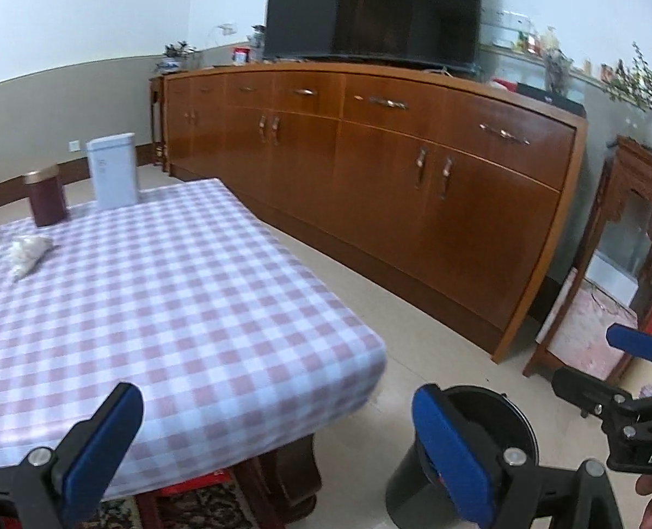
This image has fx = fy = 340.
Query: Which one is more in the foreground, the point at (165,41) or the point at (194,315)?
Result: The point at (194,315) is in front.
Query: How far is the point at (194,21) from where the picture was taken in cm?
Result: Approximately 206.5 centimetres.
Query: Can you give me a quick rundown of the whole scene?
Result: A table with a purple and white checked cloth stands in the foreground, with a few small items near its far left side. Behind it is a long brown wooden cabinet with a dark TV screen on top. Gripper parts in black and blue show along the bottom and right, near a dark bin on the floor.
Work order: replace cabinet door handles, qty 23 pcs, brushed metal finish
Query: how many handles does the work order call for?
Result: 23 pcs
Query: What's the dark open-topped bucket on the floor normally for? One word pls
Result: Rubbish
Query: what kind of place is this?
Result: It looks like a room in a home, with a tiled floor and wooden furniture.
Query: How far is the crumpled tissue @ (30,253) from me, looking through this camera in cm?
Result: Approximately 29.7 centimetres.
Query: Say which is nearer to the lens: the checked worktop @ (185,302) or the point at (371,31).
Result: Going with the checked worktop @ (185,302).
